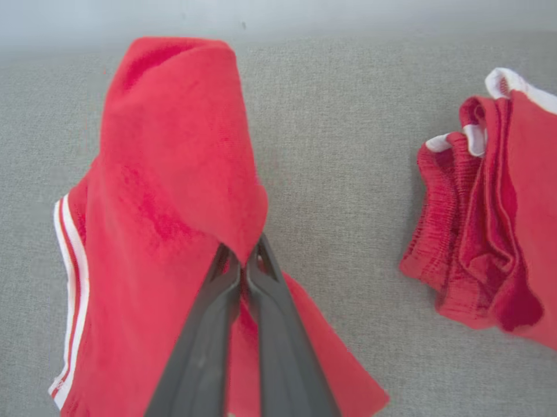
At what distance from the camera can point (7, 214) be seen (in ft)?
0.762

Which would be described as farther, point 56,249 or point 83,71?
point 83,71

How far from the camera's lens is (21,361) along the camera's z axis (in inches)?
7.86

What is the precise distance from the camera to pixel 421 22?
368 millimetres

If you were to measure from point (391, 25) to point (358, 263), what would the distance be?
1.116ft

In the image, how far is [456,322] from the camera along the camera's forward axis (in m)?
0.188

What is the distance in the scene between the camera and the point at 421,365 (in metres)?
0.184

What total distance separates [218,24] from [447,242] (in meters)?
0.396

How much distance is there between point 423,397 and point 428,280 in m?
0.074

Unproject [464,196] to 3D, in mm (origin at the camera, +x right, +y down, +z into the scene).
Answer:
(107, -7, 173)

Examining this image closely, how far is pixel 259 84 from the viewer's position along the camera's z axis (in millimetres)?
256

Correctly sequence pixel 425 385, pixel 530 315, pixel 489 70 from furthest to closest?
pixel 489 70
pixel 425 385
pixel 530 315

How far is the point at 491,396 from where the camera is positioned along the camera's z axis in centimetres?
17.9

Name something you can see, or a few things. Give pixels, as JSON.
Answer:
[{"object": "red cloth", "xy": [173, 173]}]

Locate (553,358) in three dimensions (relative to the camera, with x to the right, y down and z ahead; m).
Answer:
(0.170, 0.093, 0.182)

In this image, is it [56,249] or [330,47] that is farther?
[330,47]

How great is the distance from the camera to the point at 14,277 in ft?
0.705

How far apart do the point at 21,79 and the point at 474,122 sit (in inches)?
17.43
